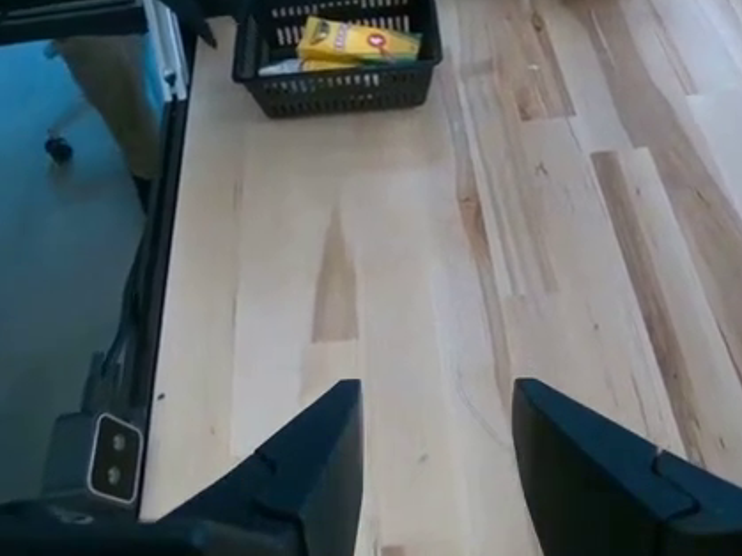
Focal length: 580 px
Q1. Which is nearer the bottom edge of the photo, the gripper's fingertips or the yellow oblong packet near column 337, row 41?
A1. The gripper's fingertips are nearer the bottom of the photo than the yellow oblong packet near column 337, row 41.

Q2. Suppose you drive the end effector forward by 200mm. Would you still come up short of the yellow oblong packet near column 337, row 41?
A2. yes

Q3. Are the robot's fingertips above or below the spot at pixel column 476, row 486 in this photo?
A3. In the photo, the robot's fingertips are above the spot at pixel column 476, row 486.

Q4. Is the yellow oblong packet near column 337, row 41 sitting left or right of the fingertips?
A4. Hmm, left.

